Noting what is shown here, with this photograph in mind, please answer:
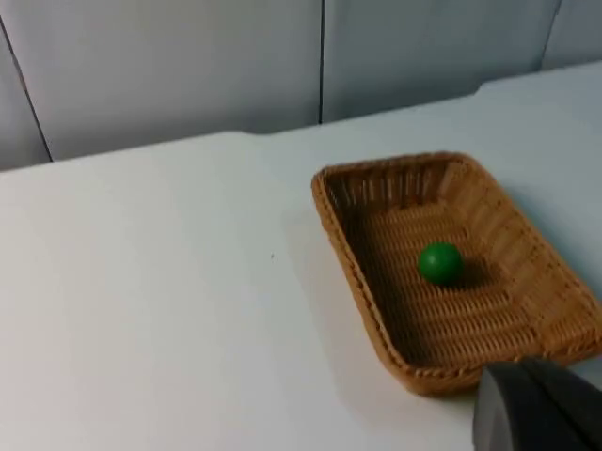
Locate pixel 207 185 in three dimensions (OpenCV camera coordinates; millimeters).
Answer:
(-122, -63, 724)

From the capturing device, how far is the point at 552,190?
2.306ft

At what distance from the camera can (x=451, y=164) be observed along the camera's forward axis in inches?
25.68

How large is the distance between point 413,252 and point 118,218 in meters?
0.342

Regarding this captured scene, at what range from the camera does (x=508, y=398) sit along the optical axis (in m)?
0.100

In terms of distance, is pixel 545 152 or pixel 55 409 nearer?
pixel 55 409

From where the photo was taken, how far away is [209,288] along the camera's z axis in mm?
590

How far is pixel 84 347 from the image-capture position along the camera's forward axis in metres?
0.538

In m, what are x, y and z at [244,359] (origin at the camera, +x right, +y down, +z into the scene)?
(-0.055, 0.112, 0.525)

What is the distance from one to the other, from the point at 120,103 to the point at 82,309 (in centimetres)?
34.7

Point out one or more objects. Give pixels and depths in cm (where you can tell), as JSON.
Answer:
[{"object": "ball", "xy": [439, 262], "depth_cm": 55.9}, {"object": "basket", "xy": [357, 244]}]

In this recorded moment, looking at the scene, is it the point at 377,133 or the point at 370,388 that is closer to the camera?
the point at 370,388

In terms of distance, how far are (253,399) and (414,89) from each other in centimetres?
60.7

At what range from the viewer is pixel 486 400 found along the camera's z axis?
115mm

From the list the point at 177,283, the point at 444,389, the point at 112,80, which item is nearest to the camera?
the point at 444,389

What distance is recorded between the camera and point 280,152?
77.9 cm

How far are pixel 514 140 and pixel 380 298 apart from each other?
36.0 cm

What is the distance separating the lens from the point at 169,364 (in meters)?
0.522
